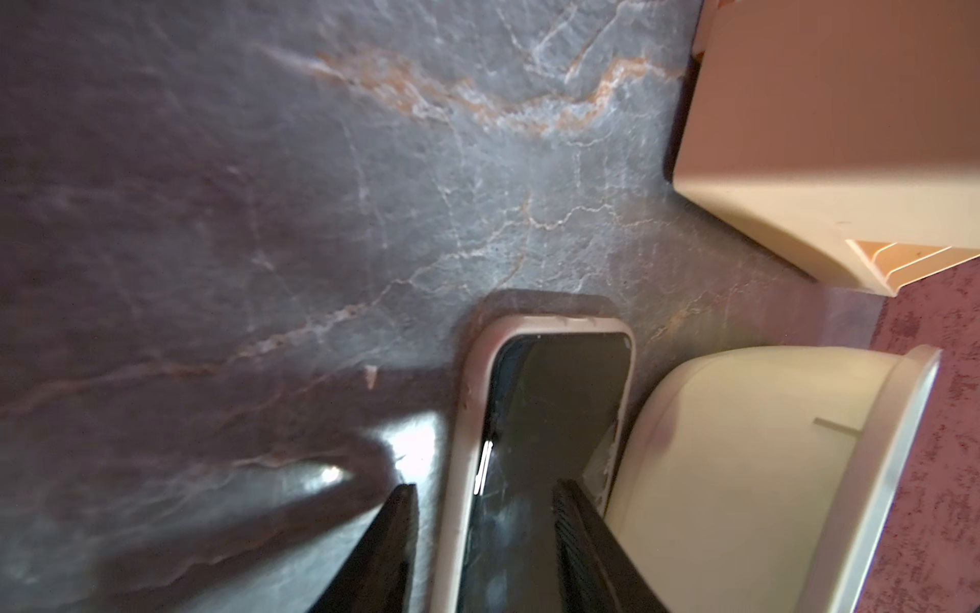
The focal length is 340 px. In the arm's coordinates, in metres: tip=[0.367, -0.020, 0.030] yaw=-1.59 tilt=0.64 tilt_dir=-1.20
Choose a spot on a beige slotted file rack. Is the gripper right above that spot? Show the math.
Beige slotted file rack: pixel (822, 159)
Spot straight below the gripper: (469, 477)
Offset right in the image ≈ 0.098 m
Offset up in the image ≈ 0.086 m
Image right, in the arm's axes = (cos(yaw), sin(yaw)) = (cos(-1.59), sin(-1.59)) = (-0.019, -1.000)
Image up, in the arm's axes = (-sin(yaw), cos(yaw)) = (1.000, -0.019)
Move = offset right × image right + offset up × image up = 0.098 × (-0.019, -1.000) + 0.086 × (1.000, -0.019) = (0.084, -0.100) m
New position = tip + move = (0.367, -0.020) + (0.084, -0.100) = (0.451, -0.120) m
Length of the move = √(0.084² + (-0.100)²) = 0.131 m
Lined up (within 0.02 m)? 0.131 ≥ 0.02, so no
